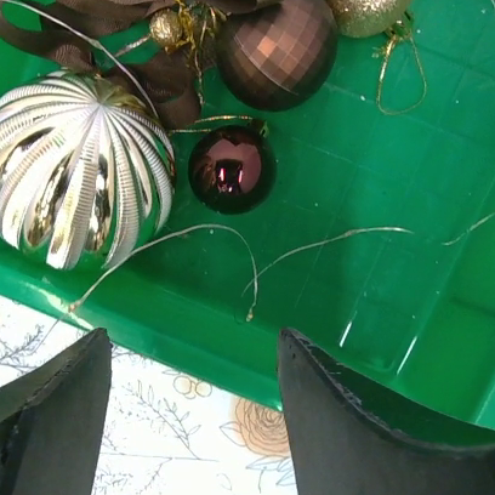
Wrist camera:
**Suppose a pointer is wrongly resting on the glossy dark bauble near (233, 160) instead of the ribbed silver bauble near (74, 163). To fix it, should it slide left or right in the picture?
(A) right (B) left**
(B)

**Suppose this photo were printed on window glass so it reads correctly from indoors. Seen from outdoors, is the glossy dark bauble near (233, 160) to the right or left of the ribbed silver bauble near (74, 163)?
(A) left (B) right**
(A)

